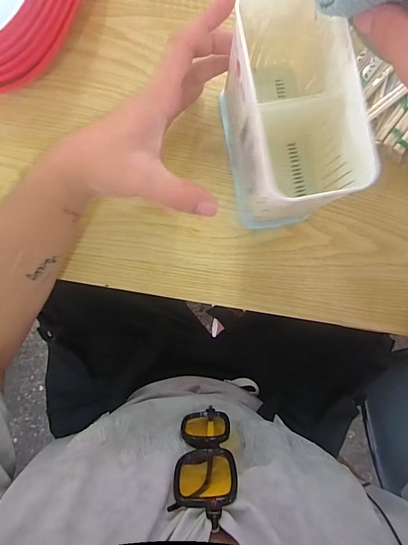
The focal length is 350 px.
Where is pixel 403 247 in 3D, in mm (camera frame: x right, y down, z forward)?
(209, -27, 370)

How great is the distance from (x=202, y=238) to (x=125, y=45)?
213mm

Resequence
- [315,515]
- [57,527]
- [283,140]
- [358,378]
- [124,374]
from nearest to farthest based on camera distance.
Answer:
1. [57,527]
2. [315,515]
3. [283,140]
4. [124,374]
5. [358,378]

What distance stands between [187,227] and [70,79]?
193mm

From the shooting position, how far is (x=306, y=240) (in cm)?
36.2

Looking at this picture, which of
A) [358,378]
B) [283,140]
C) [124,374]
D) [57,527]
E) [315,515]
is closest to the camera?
[57,527]

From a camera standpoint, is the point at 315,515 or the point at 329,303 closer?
the point at 315,515

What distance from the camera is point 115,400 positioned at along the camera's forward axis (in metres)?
0.48

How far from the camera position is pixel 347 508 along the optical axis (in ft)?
0.81

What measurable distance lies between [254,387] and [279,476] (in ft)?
0.77

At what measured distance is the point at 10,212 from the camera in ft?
0.91

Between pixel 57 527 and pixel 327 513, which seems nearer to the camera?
pixel 57 527

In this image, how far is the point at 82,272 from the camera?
13.85 inches

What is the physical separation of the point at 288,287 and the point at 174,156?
0.18 meters

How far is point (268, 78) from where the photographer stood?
0.34 m

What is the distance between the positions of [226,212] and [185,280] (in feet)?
0.26

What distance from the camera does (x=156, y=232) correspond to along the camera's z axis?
356 millimetres

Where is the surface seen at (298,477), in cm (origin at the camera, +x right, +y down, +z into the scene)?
(7.0, 15.2, 26.3)

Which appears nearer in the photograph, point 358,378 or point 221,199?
point 221,199

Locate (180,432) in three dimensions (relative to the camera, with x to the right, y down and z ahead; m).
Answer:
(-0.022, 0.148, 0.327)

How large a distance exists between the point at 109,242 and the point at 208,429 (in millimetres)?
214

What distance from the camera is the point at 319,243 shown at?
363 mm

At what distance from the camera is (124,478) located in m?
0.26
